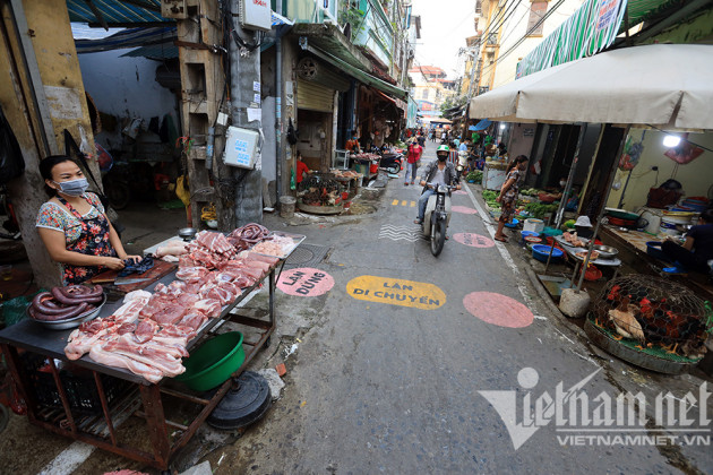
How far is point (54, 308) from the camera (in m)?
2.361
